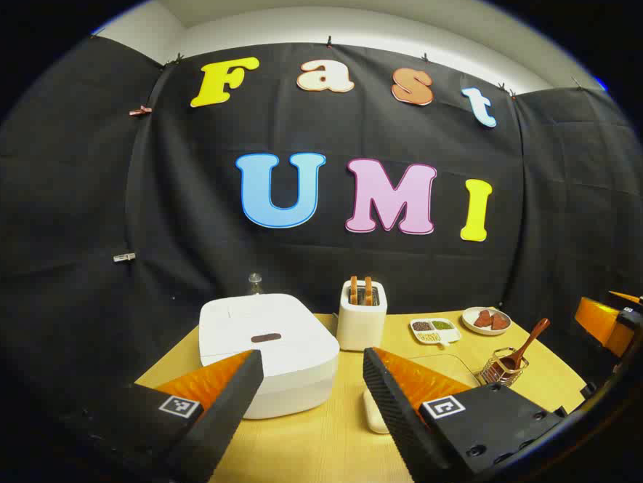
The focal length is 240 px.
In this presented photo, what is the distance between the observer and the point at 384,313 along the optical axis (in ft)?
1.820

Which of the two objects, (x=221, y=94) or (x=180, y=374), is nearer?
(x=180, y=374)

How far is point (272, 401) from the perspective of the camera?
0.905ft

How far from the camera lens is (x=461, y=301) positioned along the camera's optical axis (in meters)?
0.834

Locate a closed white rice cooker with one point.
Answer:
(269,347)

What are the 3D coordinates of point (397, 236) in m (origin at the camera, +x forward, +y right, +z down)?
(0.827, 0.283, -0.024)

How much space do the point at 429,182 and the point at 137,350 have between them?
145.4 cm

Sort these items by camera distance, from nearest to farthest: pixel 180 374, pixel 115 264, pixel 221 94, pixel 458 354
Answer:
pixel 180 374 < pixel 458 354 < pixel 115 264 < pixel 221 94

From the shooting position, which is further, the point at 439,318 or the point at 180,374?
the point at 439,318

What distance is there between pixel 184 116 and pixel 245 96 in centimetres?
28.5

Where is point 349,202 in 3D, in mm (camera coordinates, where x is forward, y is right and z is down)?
(821, 103, -159)

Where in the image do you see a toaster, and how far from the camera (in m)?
(361, 316), 0.550 m

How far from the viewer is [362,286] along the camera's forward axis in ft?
2.064

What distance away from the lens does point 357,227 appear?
0.828 meters

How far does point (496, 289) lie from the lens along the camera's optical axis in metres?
0.842

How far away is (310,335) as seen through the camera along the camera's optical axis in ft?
1.214

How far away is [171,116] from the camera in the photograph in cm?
71.0

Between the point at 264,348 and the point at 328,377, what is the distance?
0.118 meters

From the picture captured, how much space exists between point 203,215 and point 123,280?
47.6 centimetres
